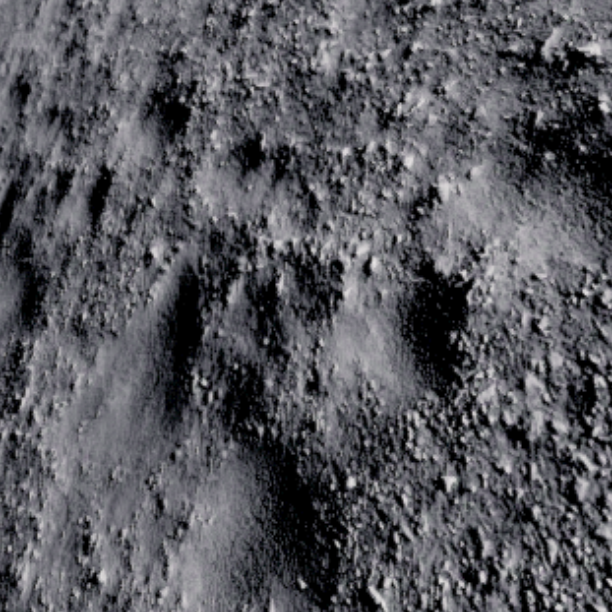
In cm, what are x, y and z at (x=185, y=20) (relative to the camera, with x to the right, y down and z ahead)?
(-115, -275, 648)

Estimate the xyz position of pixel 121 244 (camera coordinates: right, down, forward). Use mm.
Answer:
(-1517, -478, 5374)

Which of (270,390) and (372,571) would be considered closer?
(372,571)

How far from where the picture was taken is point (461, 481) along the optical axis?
2.56 metres

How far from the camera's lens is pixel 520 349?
8.75 ft

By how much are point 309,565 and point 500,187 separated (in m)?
2.05

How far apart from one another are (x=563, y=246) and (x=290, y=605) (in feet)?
6.72

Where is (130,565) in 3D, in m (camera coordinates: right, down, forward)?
(-1.02, 1.53, 3.62)

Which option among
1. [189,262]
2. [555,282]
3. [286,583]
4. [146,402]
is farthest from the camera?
[189,262]

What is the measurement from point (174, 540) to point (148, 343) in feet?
4.90

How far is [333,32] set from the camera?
15.5 ft

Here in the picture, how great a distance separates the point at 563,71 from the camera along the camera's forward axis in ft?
10.5

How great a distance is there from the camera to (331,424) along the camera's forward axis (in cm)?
315

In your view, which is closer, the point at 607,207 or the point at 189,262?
the point at 607,207

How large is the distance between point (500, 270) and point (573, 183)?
19.9 inches

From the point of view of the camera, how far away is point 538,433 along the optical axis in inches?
96.4

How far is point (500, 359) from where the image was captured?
2.70m

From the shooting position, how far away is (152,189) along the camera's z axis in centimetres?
543

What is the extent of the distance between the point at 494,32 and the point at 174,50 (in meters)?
3.67

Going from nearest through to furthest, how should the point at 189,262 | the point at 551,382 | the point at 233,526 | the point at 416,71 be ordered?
the point at 551,382 → the point at 233,526 → the point at 416,71 → the point at 189,262

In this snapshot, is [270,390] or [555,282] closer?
[555,282]

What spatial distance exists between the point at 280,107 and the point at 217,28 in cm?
171

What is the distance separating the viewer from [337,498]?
115 inches
